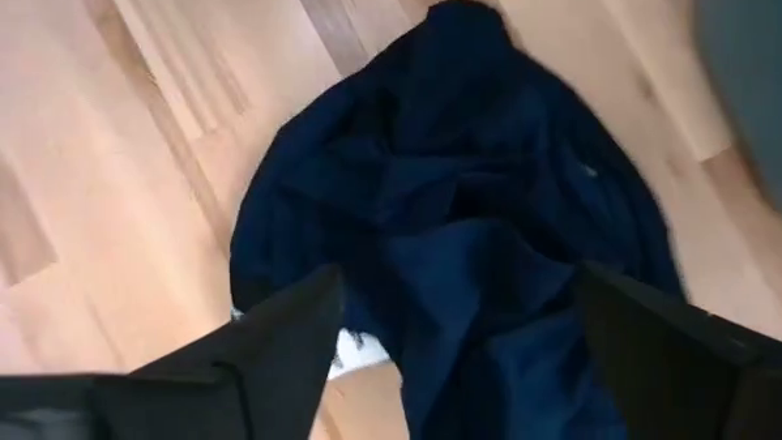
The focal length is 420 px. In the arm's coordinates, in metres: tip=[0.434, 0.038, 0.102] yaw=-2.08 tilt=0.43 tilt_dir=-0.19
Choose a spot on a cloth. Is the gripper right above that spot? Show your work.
Cloth: at (444, 205)
Going straight down, the gripper lands at: (469, 265)
Gap right in the image: about -0.009 m
Gap up in the image: about 0.021 m
Image right, in the arm's axes = (cos(yaw), sin(yaw)) = (cos(-2.08), sin(-2.08)) = (-0.487, -0.873)
Image up, in the arm's axes = (-sin(yaw), cos(yaw)) = (0.873, -0.487)
Move = gap right * image right + gap up * image up = -0.009 * (-0.487, -0.873) + 0.021 * (0.873, -0.487) = (0.023, -0.002) m
New position = tip + move = (0.434, 0.038) + (0.023, -0.002) = (0.457, 0.036) m
Length of the move = sqrt(0.023^2 + (-0.002)^2) = 0.023 m
Lined up (within 0.02 m)? 0.023 >= 0.02, so no
